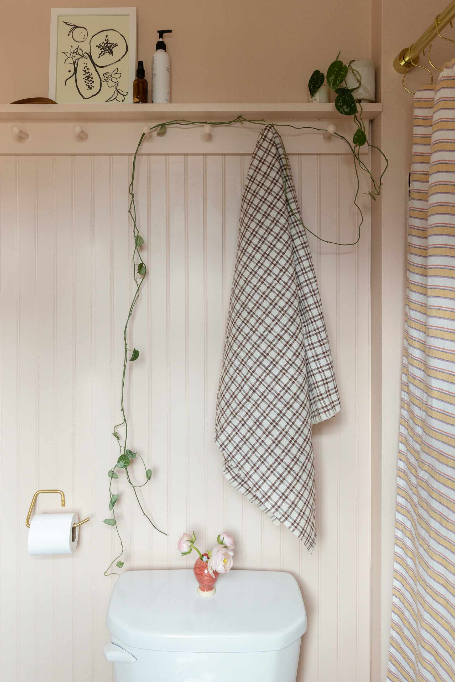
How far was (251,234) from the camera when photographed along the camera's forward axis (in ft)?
3.46

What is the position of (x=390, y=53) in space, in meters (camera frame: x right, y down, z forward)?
(0.37, -0.65, 1.04)

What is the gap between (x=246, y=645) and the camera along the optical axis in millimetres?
935

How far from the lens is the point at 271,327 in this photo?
3.41 feet

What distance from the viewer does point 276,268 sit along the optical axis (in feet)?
3.41

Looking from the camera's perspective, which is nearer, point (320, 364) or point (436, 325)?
point (436, 325)

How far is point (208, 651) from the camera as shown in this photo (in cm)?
94

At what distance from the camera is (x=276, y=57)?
3.70ft

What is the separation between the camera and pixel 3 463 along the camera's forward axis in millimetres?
1150

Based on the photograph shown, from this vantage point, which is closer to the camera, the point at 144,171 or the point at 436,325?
the point at 436,325

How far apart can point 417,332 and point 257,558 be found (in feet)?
2.21

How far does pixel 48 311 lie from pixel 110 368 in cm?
21

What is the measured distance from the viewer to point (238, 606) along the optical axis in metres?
1.01

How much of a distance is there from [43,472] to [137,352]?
397mm

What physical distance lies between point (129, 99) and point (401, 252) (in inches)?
29.4

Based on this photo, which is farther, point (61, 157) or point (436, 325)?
point (61, 157)

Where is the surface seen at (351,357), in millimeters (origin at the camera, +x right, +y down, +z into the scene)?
(311, 41, 1150)

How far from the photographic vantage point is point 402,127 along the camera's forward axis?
1.06 meters

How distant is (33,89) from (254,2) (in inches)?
23.0

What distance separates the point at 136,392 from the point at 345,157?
78 cm

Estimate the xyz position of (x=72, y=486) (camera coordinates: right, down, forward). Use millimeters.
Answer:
(-387, 365, 1149)
